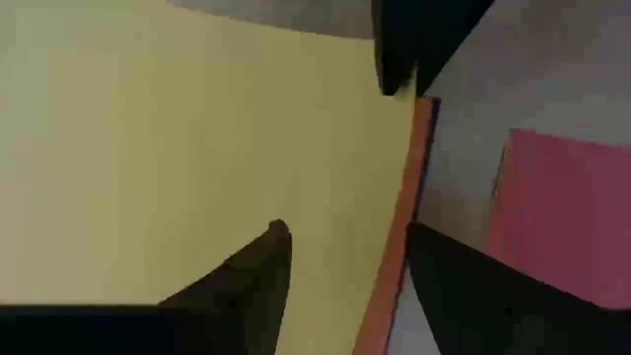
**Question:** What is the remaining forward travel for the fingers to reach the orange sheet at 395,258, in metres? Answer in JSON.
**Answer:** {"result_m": 0.012}

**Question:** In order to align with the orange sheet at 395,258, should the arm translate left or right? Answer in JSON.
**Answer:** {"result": "right"}

